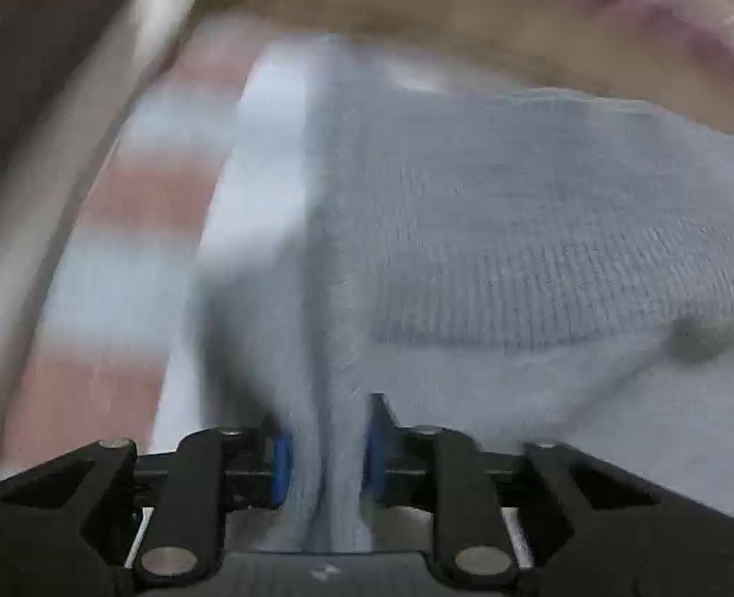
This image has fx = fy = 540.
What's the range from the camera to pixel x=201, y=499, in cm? 7.5
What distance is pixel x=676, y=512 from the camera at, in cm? 6.8
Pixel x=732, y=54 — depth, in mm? 393
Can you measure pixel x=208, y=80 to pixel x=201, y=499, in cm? 37.5
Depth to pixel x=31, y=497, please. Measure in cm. 7.1
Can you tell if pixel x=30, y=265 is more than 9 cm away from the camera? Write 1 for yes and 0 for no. 1
